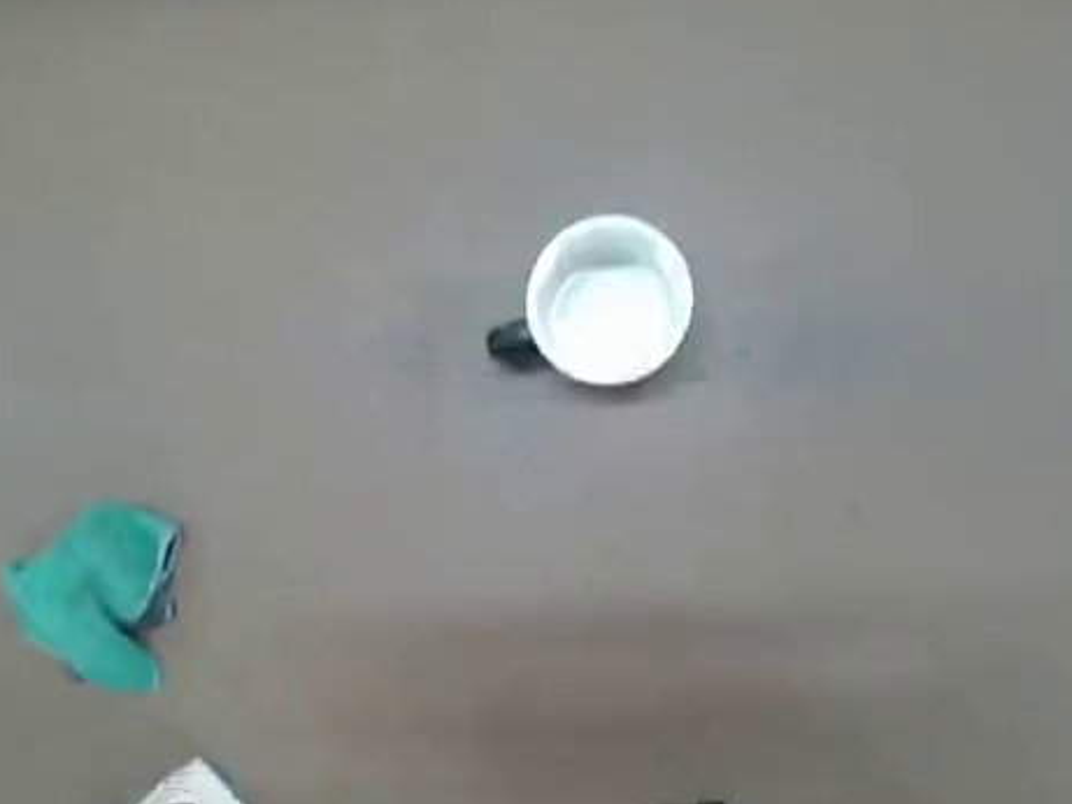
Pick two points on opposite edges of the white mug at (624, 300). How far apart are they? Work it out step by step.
Real size ≈ 9.6 cm
Edges: (526, 300), (694, 300)
Apparent size = 694 - 526 = 168 px
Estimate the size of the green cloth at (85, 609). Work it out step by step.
Real size ≈ 12.1 cm
Edges: (78, 676), (98, 506)
Apparent size = √((98 - 78)² + (676 - 506)²) = 171 px
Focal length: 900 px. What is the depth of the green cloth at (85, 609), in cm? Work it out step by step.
Depth = focal length × real size / apparent size = 900 × 12.1 / 171 = 63.7 cm
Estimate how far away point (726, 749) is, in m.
0.625
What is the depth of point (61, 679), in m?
0.667
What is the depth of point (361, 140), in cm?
60.0
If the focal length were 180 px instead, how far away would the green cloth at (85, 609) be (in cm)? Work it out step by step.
Depth = focal length × real size / apparent size = 180 × 12.1 / 171 = 12.7 cm
